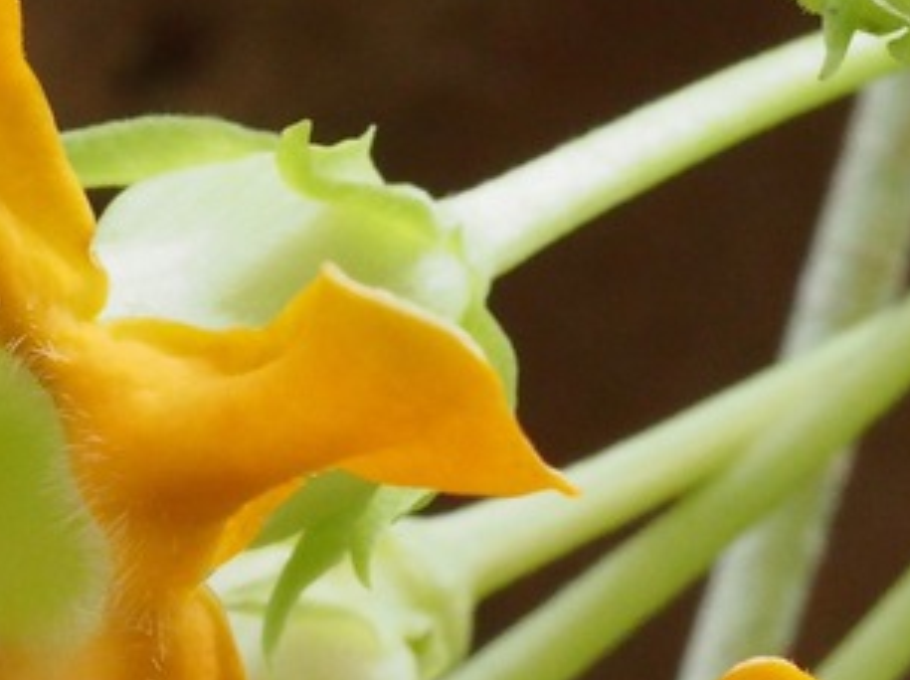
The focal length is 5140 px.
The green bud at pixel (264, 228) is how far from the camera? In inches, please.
Approximately 5.2 in.
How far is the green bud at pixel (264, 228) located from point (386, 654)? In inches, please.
About 0.5 in apart.
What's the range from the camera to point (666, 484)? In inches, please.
Roughly 5.9 in.
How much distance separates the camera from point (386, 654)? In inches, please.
Approximately 5.4 in.
